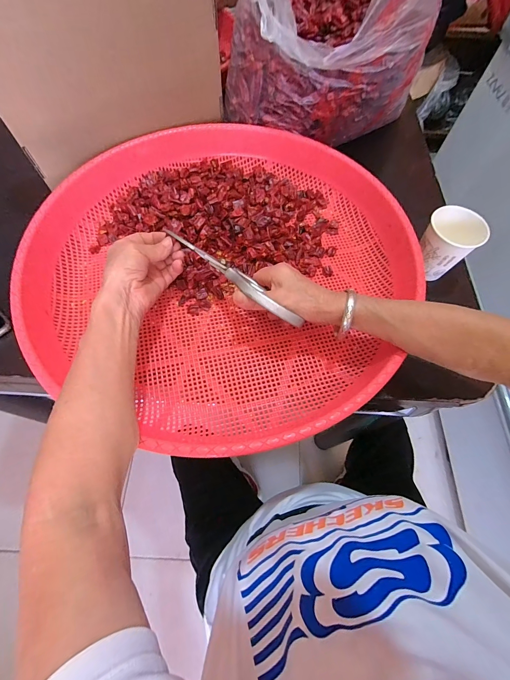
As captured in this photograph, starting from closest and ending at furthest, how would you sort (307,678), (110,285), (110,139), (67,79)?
1. (307,678)
2. (110,285)
3. (67,79)
4. (110,139)

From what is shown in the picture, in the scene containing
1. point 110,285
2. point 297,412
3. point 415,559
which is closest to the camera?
point 415,559

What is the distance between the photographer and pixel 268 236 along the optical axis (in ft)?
1.452

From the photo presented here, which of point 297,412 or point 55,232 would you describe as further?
point 55,232

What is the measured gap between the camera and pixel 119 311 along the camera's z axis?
1.003ft

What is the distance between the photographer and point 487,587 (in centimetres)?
18.5

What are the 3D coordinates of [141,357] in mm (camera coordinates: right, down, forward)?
(-146, 22, 376)

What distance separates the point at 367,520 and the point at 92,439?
247 millimetres

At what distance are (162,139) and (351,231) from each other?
13.59 inches

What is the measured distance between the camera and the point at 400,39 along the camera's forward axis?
1.269 feet

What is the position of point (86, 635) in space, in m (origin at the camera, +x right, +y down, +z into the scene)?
(-0.093, 0.163, 0.161)

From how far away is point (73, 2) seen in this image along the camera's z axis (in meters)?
0.344

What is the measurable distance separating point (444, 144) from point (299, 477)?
1.368 metres

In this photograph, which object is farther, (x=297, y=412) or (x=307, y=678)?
(x=297, y=412)

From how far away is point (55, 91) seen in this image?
1.287 ft

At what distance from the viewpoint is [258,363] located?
0.380m

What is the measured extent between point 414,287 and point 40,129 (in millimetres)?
559

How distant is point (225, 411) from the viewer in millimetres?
354

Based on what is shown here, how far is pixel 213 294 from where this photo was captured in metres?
0.414

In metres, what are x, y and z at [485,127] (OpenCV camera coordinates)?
(0.727, -0.668, 0.918)

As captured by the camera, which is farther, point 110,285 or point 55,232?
point 55,232

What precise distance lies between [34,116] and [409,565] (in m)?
0.654

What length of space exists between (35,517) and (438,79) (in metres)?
1.799
